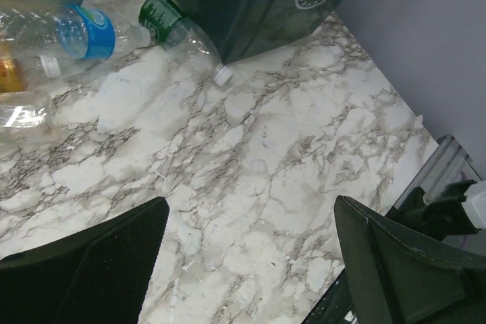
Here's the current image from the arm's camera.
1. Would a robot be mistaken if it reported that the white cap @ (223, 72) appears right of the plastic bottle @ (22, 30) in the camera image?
no
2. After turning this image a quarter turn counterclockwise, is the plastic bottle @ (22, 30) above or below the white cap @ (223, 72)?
below
